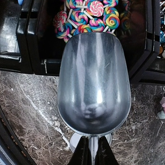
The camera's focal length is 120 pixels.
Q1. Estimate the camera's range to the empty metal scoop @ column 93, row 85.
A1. 9.1 cm

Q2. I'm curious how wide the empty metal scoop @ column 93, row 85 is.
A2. 5.7 cm

